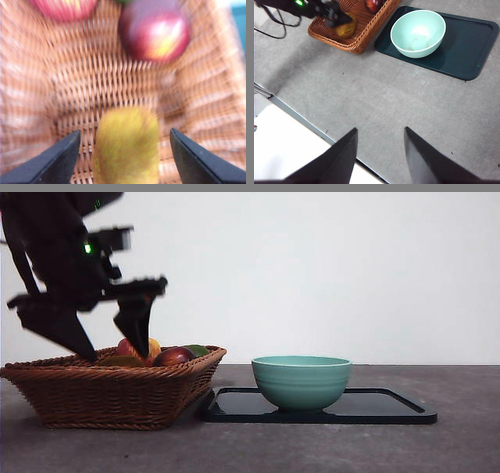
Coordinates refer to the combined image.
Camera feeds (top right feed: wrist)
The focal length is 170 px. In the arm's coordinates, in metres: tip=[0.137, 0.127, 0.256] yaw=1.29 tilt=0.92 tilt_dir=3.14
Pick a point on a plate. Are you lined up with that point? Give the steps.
Plate: pixel (469, 50)
Going straight down, the gripper lands at: (422, 166)
Gap right in the picture ≈ 0.128 m
Gap up in the picture ≈ 0.237 m
Picture right, in the arm's axes = (cos(yaw), sin(yaw)) = (cos(1.29), sin(1.29)) = (0.277, 0.961)
Picture up, in the arm's axes = (-sin(yaw), cos(yaw)) = (-0.961, 0.277)
Move = gap right × picture right + gap up × picture up = 0.128 × (0.277, 0.961) + 0.237 × (-0.961, 0.277) = (-0.192, 0.189) m
Target = tip + move = (0.137, 0.127) + (-0.192, 0.189) = (-0.055, 0.316) m
Length of the move = √((-0.192)² + 0.189²) = 0.269 m
Lined up (within 0.02 m)? 0.269 ≥ 0.02, so no
